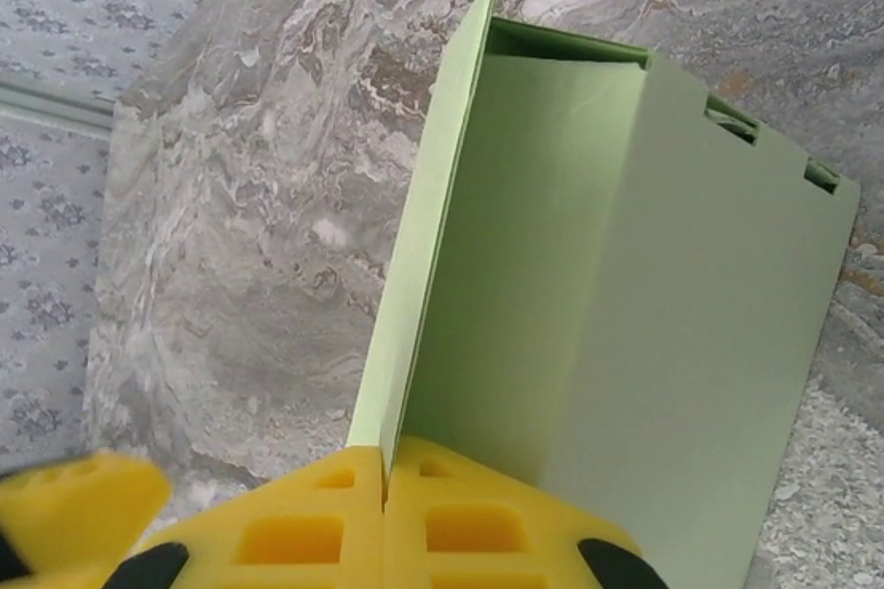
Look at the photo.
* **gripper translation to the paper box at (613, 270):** 3 cm to the right; 3 cm up; 1 cm forward
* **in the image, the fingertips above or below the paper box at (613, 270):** below
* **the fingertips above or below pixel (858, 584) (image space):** above
